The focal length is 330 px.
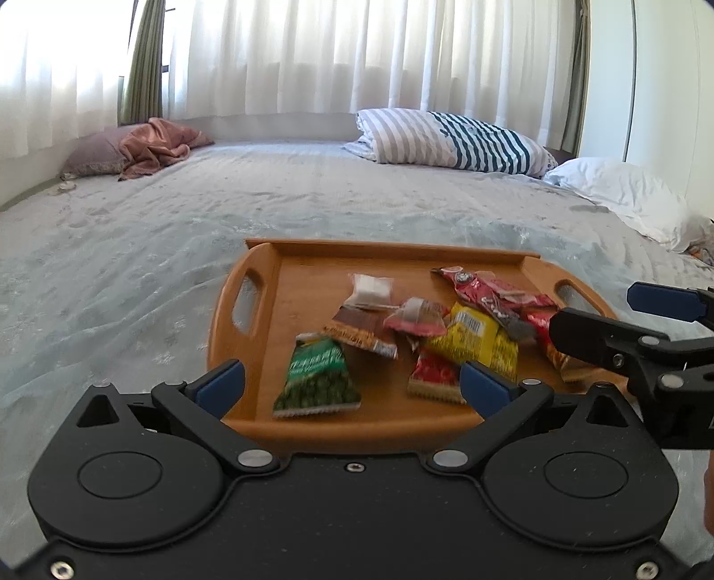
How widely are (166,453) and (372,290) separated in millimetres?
238

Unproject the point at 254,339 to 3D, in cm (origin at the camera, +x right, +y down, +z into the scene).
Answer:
(-7.3, 4.2, 23.2)

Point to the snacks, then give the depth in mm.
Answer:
(464, 330), 234 mm

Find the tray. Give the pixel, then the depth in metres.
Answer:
(250,339), 0.227 metres

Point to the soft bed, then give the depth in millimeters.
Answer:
[134,250], 356 millimeters

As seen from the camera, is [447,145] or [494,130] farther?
[494,130]

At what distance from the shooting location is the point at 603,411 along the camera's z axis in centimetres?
7.2

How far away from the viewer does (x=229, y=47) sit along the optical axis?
4.056 ft

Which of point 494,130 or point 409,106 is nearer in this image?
point 494,130

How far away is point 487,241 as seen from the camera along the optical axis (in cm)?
45.7

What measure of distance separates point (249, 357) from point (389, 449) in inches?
4.35

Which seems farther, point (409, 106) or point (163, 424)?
point (409, 106)

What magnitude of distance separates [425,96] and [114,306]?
1.617 meters

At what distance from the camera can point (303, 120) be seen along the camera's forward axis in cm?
147.8

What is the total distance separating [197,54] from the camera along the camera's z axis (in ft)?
3.991

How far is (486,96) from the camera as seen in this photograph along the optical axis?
1468 mm

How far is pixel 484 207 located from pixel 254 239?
0.538m

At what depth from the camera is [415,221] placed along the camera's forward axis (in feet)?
1.734

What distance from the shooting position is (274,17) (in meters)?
1.186

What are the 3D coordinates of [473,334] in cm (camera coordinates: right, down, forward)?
(8.7, 3.9, 23.4)
